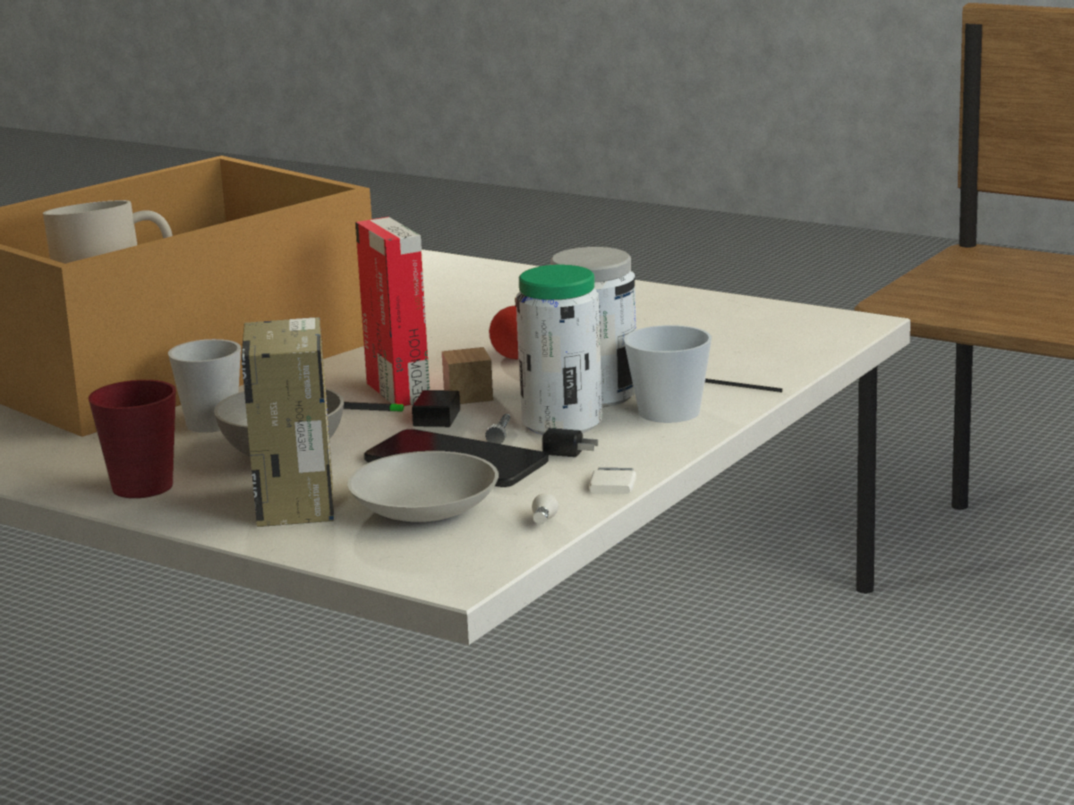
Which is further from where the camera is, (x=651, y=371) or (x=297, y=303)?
(x=297, y=303)

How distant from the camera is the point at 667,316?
7.608 ft

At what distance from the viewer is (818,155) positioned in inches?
207.87

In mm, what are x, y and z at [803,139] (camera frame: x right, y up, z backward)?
(672, 665, -5290)

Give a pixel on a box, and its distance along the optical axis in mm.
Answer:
(287, 421), 1769 mm

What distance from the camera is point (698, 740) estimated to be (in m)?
2.840

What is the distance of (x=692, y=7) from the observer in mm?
5349

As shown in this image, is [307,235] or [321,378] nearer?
[321,378]

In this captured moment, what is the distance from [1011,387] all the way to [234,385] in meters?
2.425

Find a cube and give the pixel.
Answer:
(468, 374)

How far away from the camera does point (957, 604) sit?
10.519 feet

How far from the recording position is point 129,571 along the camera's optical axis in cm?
344.6

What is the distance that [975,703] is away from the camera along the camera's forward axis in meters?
2.906

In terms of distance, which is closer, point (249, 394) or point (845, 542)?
point (249, 394)

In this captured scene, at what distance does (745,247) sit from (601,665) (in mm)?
2263

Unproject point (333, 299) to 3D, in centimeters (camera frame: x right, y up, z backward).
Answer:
(-21.5, 10.9, -221.7)

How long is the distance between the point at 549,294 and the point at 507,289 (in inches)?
20.36

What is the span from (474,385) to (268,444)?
34.3 centimetres

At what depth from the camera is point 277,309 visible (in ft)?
7.107
